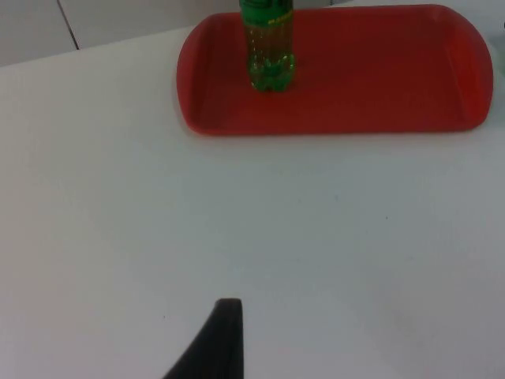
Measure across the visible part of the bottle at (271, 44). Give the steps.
True size: about 5.4 cm
Edges: (247, 46), (292, 44)
Apparent size = sqrt((292 - 247)^2 + (46 - 44)^2) = 45 px
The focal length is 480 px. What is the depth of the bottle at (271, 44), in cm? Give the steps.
Depth = focal length * true size / apparent size = 480 * 5.4 / 45 = 57.6 cm
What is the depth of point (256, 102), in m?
0.60
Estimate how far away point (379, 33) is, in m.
0.68
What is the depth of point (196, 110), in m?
0.59
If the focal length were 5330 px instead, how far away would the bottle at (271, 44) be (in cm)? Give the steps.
Depth = focal length * true size / apparent size = 5330 * 5.4 / 45 = 639.6 cm
